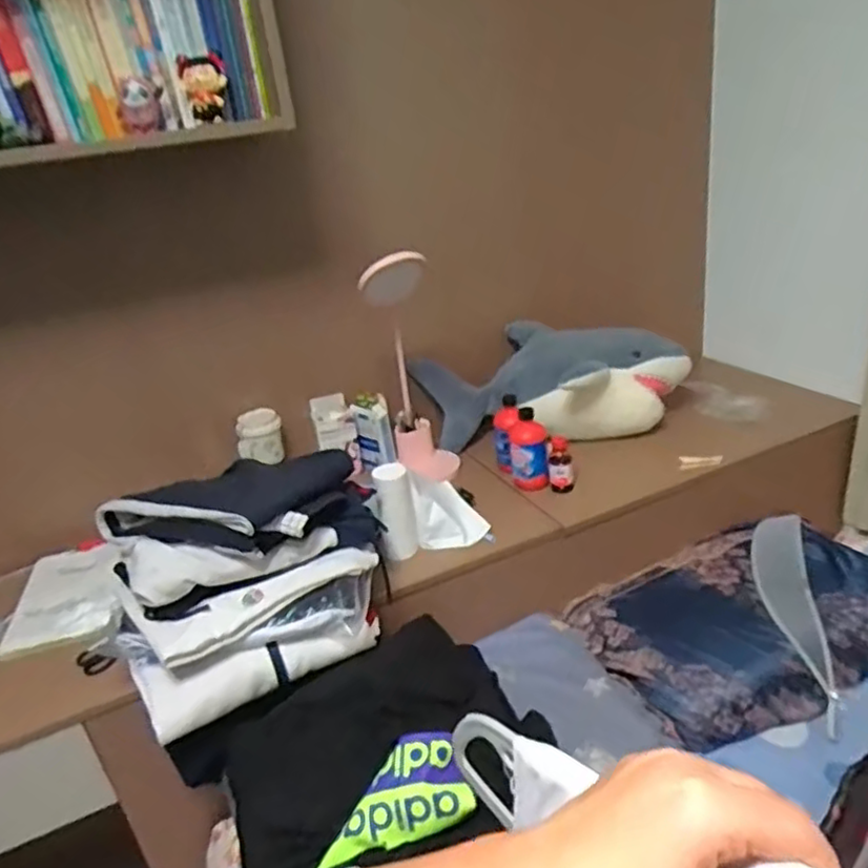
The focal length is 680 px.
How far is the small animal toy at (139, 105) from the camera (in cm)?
100.1
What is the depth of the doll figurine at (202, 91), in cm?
101.6
